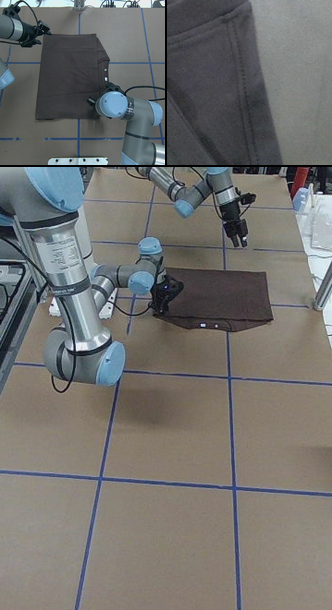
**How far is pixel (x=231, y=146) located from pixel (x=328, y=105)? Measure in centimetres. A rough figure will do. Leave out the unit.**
5

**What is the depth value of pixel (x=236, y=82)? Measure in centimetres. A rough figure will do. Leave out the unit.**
17

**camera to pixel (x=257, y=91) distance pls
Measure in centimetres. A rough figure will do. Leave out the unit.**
17

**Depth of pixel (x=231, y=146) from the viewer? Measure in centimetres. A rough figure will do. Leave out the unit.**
17

